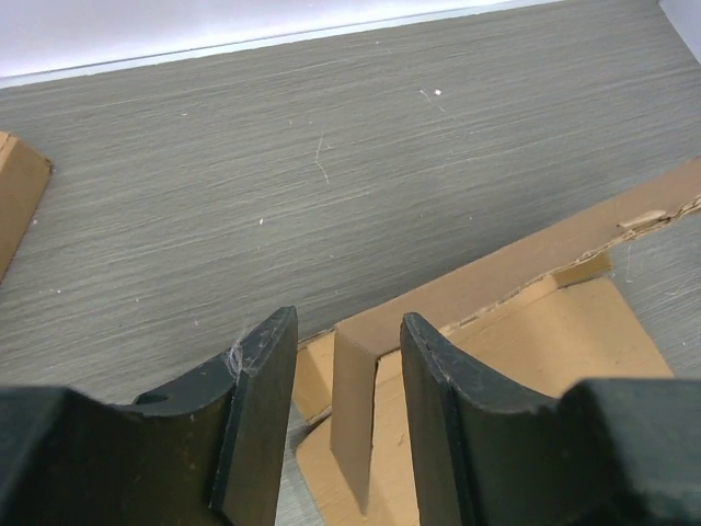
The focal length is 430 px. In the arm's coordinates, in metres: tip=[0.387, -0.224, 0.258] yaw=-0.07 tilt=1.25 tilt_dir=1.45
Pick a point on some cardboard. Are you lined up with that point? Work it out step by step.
Cardboard: at (25, 170)
Spot straight below the gripper: (305, 382)
Error right in the image ≈ -0.248 m
Error up in the image ≈ 0.166 m
Image right, in the arm's axes = (cos(yaw), sin(yaw)) = (cos(-0.07), sin(-0.07)) = (0.998, -0.070)
Image up, in the arm's axes = (-sin(yaw), cos(yaw)) = (0.070, 0.998)
Move = error right · image right + error up · image up = -0.248 · (0.998, -0.070) + 0.166 · (0.070, 0.998) = (-0.236, 0.183) m
Goal = tip + move = (0.387, -0.224) + (-0.236, 0.183) = (0.151, -0.041) m
Length of the move = √((-0.236)² + 0.183²) = 0.299 m
Lined up (within 0.02 m)? 0.299 ≥ 0.02, so no
